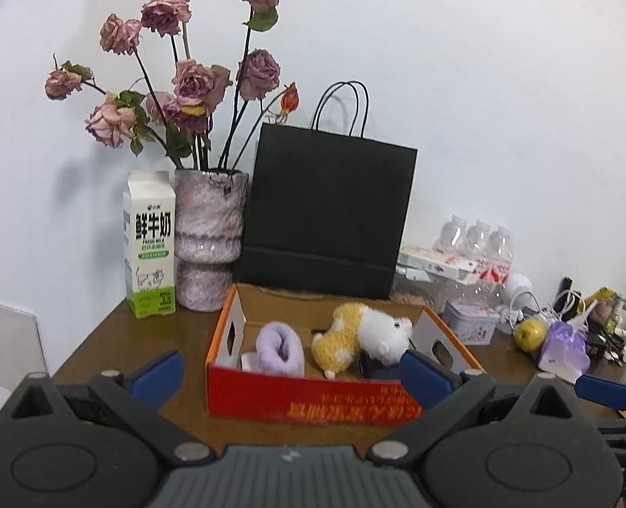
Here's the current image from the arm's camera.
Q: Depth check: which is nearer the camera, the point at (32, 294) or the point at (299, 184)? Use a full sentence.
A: In the comparison between the point at (32, 294) and the point at (299, 184), the closer to the camera is the point at (299, 184).
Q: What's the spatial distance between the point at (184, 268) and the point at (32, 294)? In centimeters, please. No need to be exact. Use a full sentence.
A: Measured point to point, the point at (184, 268) and the point at (32, 294) are 51 cm apart.
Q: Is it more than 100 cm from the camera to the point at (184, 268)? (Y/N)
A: N.
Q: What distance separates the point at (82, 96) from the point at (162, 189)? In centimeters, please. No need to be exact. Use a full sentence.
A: The point at (162, 189) lies at a distance from the point at (82, 96) of about 35 cm.
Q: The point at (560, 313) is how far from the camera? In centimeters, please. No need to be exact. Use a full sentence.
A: Along the camera's viewing axis, the point at (560, 313) is 65 cm out.
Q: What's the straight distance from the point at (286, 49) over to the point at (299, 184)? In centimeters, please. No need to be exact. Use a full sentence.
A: The point at (299, 184) lies at a distance from the point at (286, 49) of about 28 cm.
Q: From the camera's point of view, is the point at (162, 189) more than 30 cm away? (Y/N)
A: Y.
